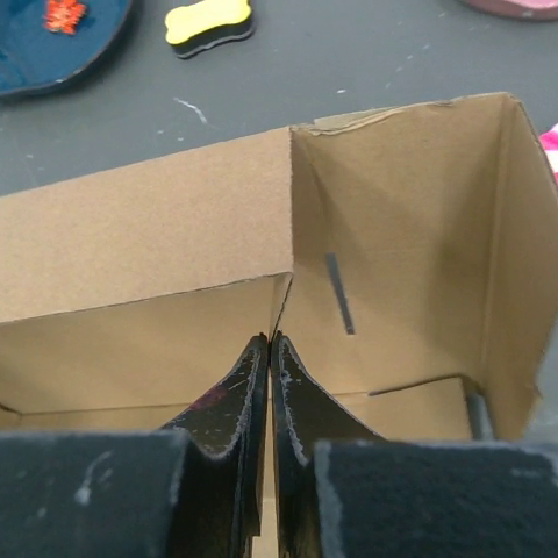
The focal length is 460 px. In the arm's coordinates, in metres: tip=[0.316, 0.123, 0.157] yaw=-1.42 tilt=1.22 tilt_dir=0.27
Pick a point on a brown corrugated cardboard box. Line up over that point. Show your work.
Brown corrugated cardboard box: pixel (87, 301)
Going straight down, the gripper lands at: (342, 388)
Offset right in the picture ≈ -0.042 m
Offset up in the picture ≈ 0.007 m
Picture right, in the arm's axes = (cos(yaw), sin(yaw)) = (cos(-1.42), sin(-1.42)) = (0.150, -0.989)
Picture up, in the arm's axes = (-sin(yaw), cos(yaw)) = (0.989, 0.150)
Move = offset right × picture right + offset up × picture up = -0.042 × (0.150, -0.989) + 0.007 × (0.989, 0.150) = (0.001, 0.043) m
Target = tip + move = (0.316, 0.123) + (0.001, 0.043) = (0.317, 0.166) m
Distance to move = √(0.001² + 0.043²) = 0.043 m
Lined up already (within 0.02 m)? 0.043 ≥ 0.02, so no
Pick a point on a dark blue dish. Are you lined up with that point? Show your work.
Dark blue dish: pixel (15, 57)
Going straight down, the gripper lands at: (342, 388)
Offset right in the picture ≈ -0.291 m
Offset up in the picture ≈ 0.307 m
Picture right, in the arm's axes = (cos(yaw), sin(yaw)) = (cos(-1.42), sin(-1.42)) = (0.150, -0.989)
Picture up, in the arm's axes = (-sin(yaw), cos(yaw)) = (0.989, 0.150)
Move = offset right × picture right + offset up × picture up = -0.291 × (0.150, -0.989) + 0.307 × (0.989, 0.150) = (0.260, 0.334) m
Target = tip + move = (0.316, 0.123) + (0.260, 0.334) = (0.576, 0.457) m
Distance to move = √(0.260² + 0.334²) = 0.423 m
Lined up (within 0.02 m)? 0.423 ≥ 0.02, so no
